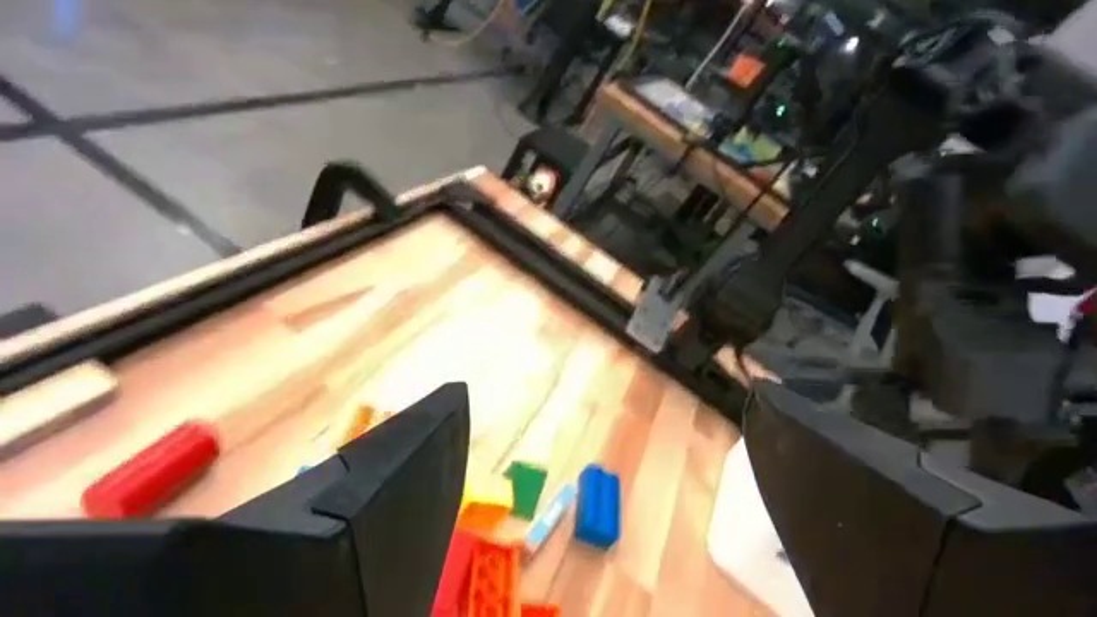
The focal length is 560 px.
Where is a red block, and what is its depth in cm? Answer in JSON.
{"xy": [153, 470], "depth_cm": 29.8}
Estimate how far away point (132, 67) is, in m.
2.182
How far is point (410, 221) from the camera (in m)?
0.661
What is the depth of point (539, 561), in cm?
41.1
